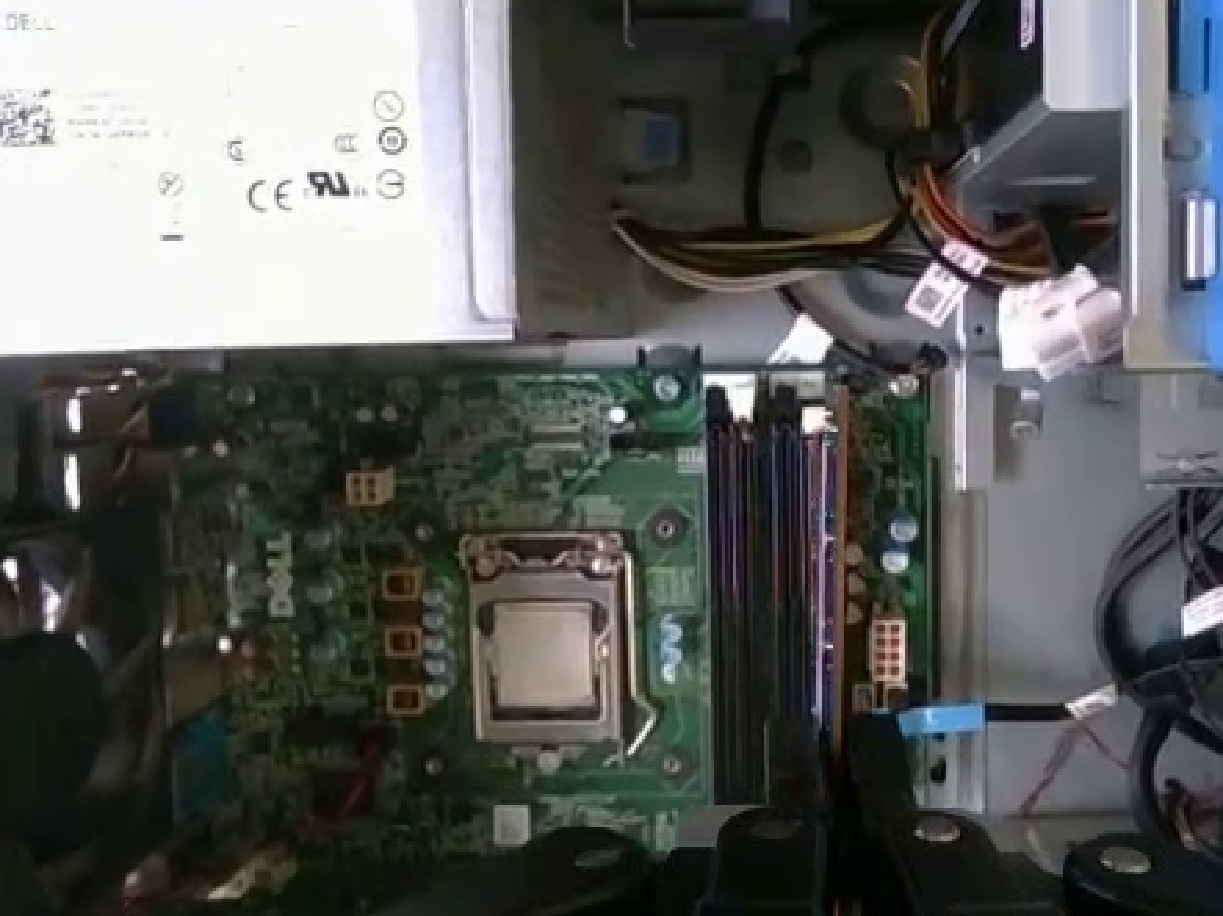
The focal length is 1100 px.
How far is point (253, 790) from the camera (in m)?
0.35
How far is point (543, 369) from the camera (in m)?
0.34
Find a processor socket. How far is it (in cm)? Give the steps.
Position in the image: (552, 607)
Edges: (546, 535), (546, 745)
Size in the image = 745 - 535 = 210 px
True size ≈ 6.6 cm
Depth = focal length * true size / size in the image = 1100 * 6.6 / 210 = 34.6 cm
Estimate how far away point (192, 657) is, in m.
0.34
